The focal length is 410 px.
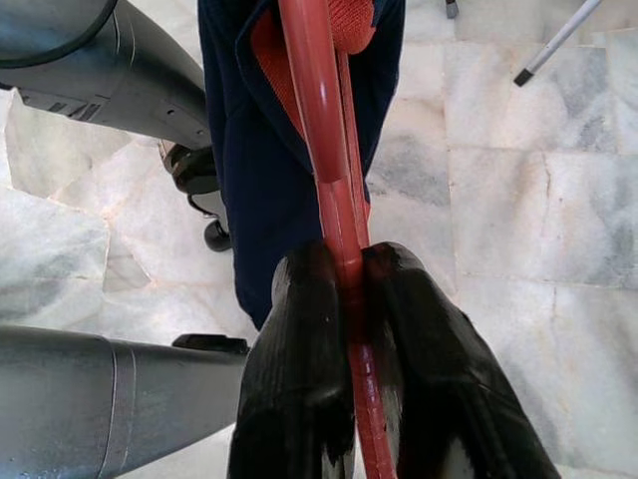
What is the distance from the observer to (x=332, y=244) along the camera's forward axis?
0.286 feet

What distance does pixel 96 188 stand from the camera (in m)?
0.817

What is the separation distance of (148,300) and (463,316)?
30.20 inches

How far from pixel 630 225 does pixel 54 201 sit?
1128mm

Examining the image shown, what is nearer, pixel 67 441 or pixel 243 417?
pixel 243 417

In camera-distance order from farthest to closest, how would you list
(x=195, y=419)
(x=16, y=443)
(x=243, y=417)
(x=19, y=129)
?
(x=19, y=129)
(x=195, y=419)
(x=16, y=443)
(x=243, y=417)

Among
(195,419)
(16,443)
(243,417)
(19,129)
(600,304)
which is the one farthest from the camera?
(19,129)

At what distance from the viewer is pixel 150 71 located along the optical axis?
0.283m

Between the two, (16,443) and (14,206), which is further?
(14,206)

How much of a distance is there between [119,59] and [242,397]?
272 millimetres

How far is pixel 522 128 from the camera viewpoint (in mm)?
816

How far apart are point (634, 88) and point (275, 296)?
104.2 cm

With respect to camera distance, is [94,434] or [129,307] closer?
[94,434]

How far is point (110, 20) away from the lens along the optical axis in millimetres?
249

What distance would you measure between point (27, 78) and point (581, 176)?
87.7 centimetres

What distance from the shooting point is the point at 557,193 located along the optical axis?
30.41 inches

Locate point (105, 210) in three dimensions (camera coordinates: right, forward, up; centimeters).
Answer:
(-43.2, 80.1, 4.7)

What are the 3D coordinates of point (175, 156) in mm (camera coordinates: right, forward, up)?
(-138, 383, 74)

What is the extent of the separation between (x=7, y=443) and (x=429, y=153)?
777 mm

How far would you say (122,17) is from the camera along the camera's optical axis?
259 mm

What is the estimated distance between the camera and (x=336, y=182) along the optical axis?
3.22 inches

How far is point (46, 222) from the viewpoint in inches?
31.37

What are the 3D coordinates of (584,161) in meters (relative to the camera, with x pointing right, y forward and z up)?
(0.526, 0.788, 0.143)
